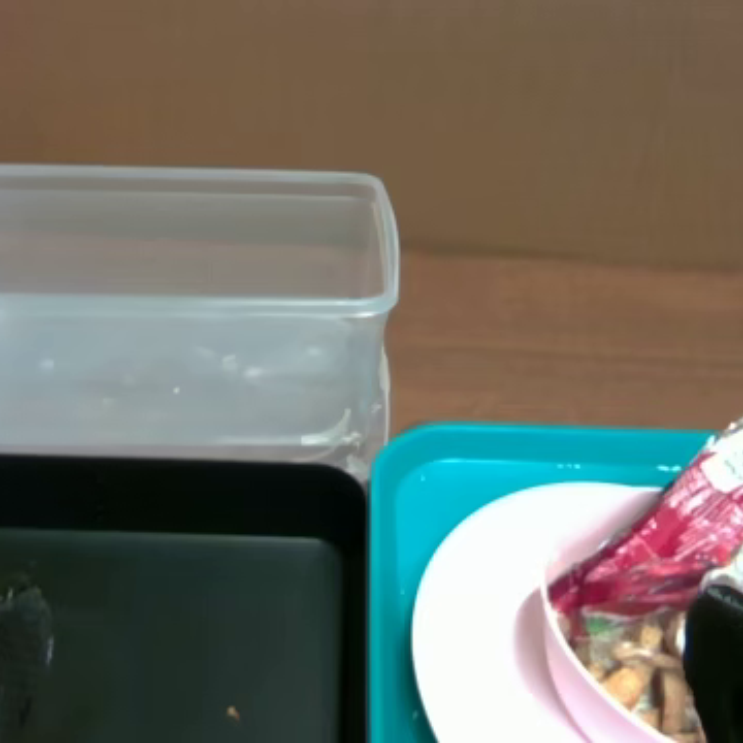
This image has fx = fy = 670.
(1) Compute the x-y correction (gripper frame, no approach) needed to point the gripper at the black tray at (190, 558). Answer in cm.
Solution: 8.3 to the left and 14.2 down
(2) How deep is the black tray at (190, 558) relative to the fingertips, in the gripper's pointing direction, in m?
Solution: 0.171
